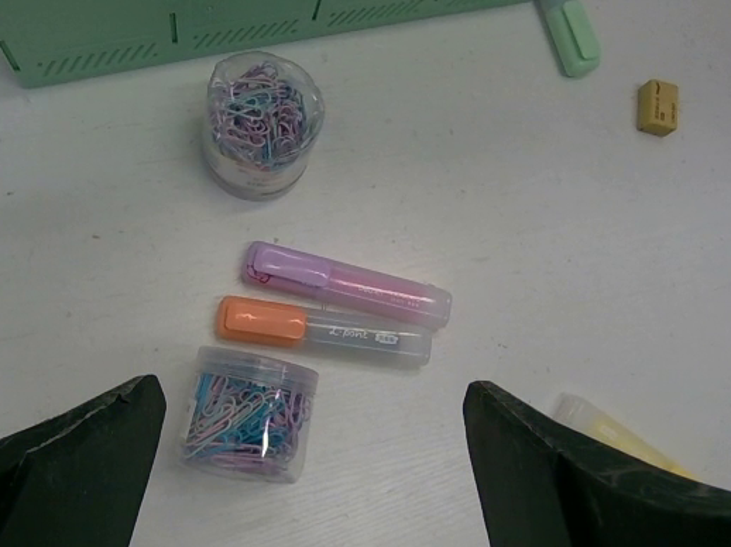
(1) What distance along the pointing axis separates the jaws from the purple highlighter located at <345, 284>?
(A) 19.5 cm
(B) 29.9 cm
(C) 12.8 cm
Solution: C
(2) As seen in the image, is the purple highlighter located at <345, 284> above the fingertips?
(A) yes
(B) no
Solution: A
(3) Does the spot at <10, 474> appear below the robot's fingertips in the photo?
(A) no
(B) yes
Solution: B
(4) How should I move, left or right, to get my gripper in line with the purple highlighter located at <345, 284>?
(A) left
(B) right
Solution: B
